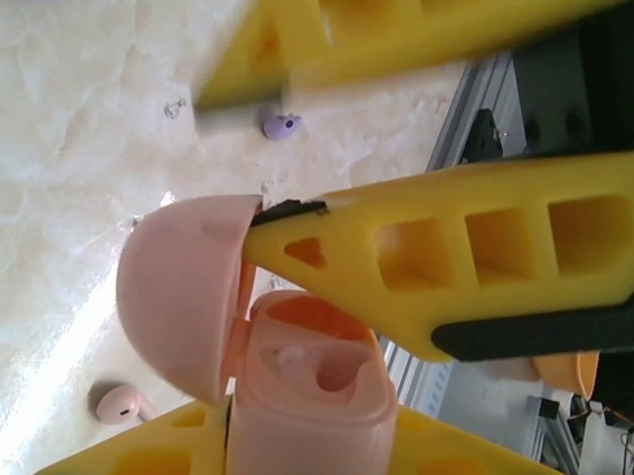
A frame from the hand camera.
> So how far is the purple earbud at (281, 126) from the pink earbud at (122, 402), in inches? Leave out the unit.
6.3
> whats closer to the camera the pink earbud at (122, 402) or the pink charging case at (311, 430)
pink charging case
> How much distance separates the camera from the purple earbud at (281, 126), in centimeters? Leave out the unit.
27.8
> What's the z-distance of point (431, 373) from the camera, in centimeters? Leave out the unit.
46.9
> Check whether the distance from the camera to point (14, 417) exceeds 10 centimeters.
Yes
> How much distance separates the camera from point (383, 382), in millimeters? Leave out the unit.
66
